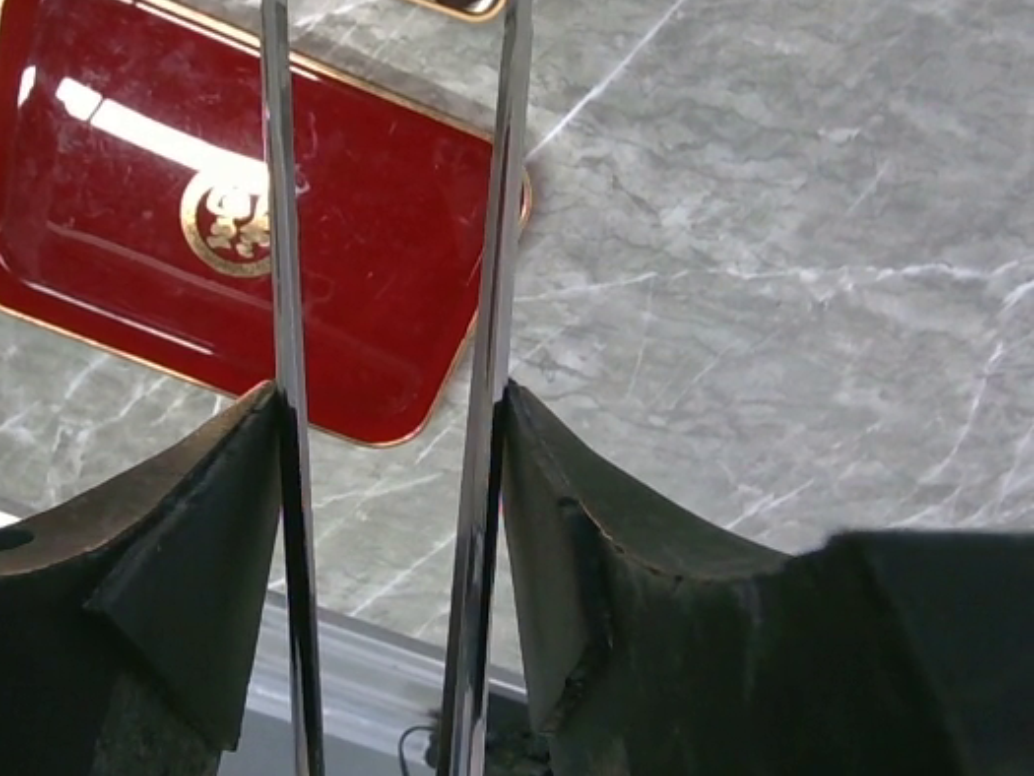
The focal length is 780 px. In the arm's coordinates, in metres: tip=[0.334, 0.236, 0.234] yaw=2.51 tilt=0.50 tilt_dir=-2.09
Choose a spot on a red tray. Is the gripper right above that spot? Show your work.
Red tray: at (117, 213)
Going straight down, the gripper lands at: (441, 164)
Offset right in the picture ≈ -0.154 m
Offset up in the picture ≈ -0.025 m
Picture right, in the arm's axes = (cos(yaw), sin(yaw)) = (cos(2.51), sin(2.51)) = (-0.807, 0.590)
Picture up, in the arm's axes = (-sin(yaw), cos(yaw)) = (-0.590, -0.807)
Move = offset right × picture right + offset up × picture up = -0.154 × (-0.807, 0.590) + (-0.025) × (-0.590, -0.807) = (0.139, -0.071) m
Target = tip + move = (0.334, 0.236) + (0.139, -0.071) = (0.473, 0.165) m
Length of the move = √(0.139² + (-0.071)²) = 0.156 m
Lined up (within 0.02 m)? 0.156 ≥ 0.02, so no
